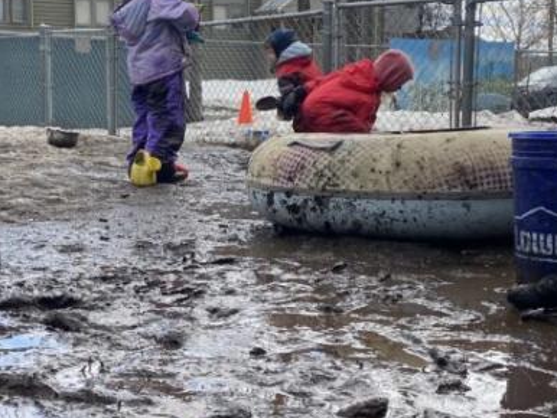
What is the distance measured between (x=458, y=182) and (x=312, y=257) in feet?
2.69

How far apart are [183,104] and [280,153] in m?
2.39

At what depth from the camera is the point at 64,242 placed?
576 centimetres

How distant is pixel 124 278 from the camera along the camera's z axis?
4819 millimetres

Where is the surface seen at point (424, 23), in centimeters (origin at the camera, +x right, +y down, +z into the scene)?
(192, -246, 1435)

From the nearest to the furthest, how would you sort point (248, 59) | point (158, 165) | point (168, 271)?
point (168, 271) → point (158, 165) → point (248, 59)

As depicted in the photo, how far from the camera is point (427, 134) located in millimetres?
5643

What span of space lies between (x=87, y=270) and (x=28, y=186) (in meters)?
2.96

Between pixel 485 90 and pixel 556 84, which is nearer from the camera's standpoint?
pixel 485 90

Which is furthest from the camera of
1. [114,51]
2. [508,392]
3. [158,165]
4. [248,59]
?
[248,59]

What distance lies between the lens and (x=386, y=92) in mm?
7317

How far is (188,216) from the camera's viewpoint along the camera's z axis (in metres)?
6.75

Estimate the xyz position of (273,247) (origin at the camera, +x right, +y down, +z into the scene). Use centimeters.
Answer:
(-3, 20, 570)

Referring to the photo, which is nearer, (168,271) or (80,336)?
(80,336)

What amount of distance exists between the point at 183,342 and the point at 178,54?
476cm

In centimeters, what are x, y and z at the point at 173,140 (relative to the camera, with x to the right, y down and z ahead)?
(-81, -53, 822)

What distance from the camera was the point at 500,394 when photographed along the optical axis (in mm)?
3185

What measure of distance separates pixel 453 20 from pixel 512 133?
4.77m

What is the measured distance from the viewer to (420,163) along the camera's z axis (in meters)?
5.51

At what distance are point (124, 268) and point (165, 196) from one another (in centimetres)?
263

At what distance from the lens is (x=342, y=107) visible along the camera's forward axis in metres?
7.26

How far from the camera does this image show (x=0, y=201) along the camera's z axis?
7.12m
